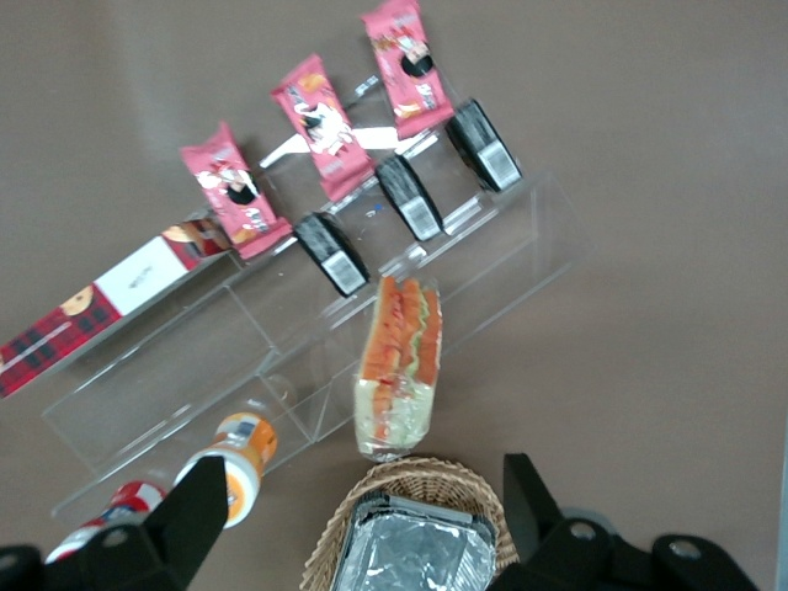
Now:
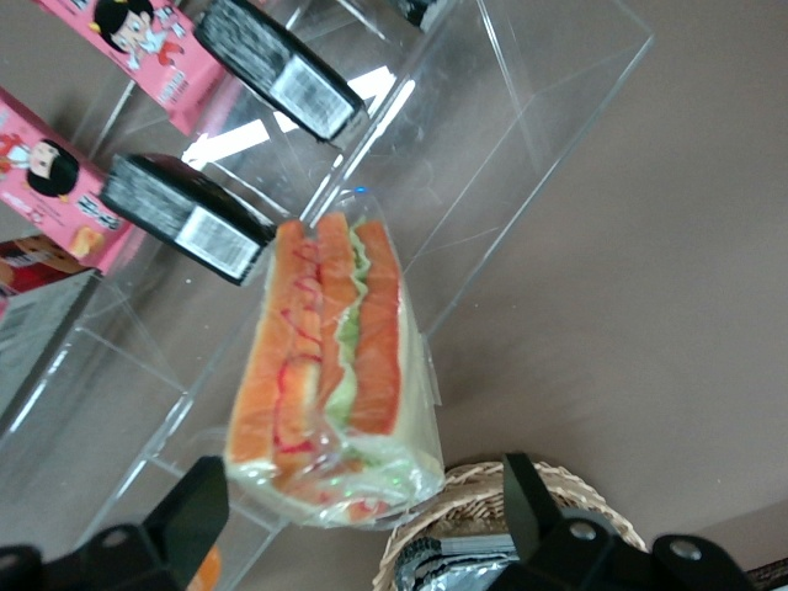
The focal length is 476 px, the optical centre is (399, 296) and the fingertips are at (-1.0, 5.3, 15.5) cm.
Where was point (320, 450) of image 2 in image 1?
[399, 384]
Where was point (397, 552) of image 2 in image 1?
[359, 494]
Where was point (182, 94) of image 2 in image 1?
[337, 173]
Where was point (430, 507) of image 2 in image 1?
[392, 470]
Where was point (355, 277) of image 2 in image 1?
[421, 318]
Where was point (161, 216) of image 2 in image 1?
[321, 249]
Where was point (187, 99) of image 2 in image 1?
[338, 176]
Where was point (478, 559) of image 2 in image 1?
[410, 513]
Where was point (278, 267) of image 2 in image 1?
[383, 301]
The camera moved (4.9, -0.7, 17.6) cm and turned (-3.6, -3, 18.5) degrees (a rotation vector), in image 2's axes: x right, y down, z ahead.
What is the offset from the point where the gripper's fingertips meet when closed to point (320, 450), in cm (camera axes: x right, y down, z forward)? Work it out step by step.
Match in image 1: (399, 384)
Lens distortion: small
Corrected for the turn = (399, 384) rotated by (3.6, 3, -18.5) degrees = (446, 346)
Disparity in x = 446 − 320 = 126 px
Pixels from centre = 446 − 399 = 47 px
Depth = (focal length × move right − pixels from centre × move ahead) / disparity = (476 × 4.9 − 47 × 17.6) / 126 = (2332.4 − 827.2) / 126 = 1505.2 / 126 = 11.9 cm
Right of the camera = (x − centre x) × depth / focal length = (320 − 399) × 11.9 / 476 = -2.0 cm
Down from the camera = (y − centre y) × depth / focal length = (450 − 296) × 11.9 / 476 = 3.9 cm
From the fingertips = (right, down, depth) − fingertips = (-2.0, 3.9, 11.9) − (-1.0, 5.3, 15.5) = (-1.0, -1.4, -3.6) cm
Would the fingertips close on that exact spot? no
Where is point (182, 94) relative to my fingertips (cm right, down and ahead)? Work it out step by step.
Match in image 1: (337, 173)
Lens distortion: small
Corrected for the turn = (337, 173) rotated by (3.6, 3, -18.5) degrees = (320, 165)
Disparity in x = 320 − 182 = 138 px
Pixels from centre = 320 − 399 = -79 px
Depth = (focal length × move right − pixels from centre × move ahead) / disparity = (476 × 4.9 − (-79) × 17.6) / 138 = (2332.4 − (-1390.4)) / 138 = 3722.8 / 138 = 27.0 cm
Right of the camera ≈ -12.4 cm
Down from the camera ≈ -11.6 cm
From the fingertips = (right, down, depth) − fingertips = (-12.4, -11.6, 27.0) − (-1.0, 5.3, 15.5) = (-11.4, -16.9, 11.5) cm
Would the fingertips close on that exact spot? no
